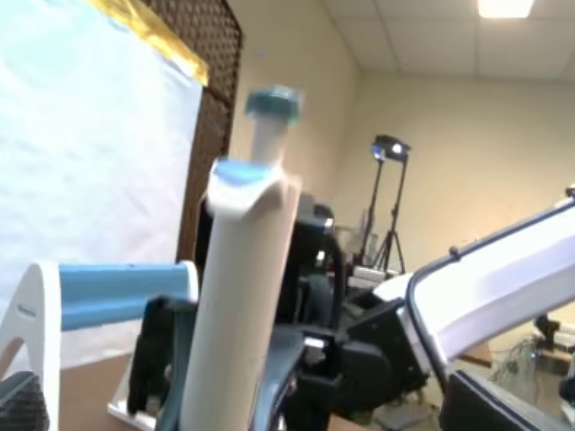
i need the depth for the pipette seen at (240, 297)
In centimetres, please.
From the viewpoint of this photo, the pipette seen at (240, 297) is 14.0 centimeters away.
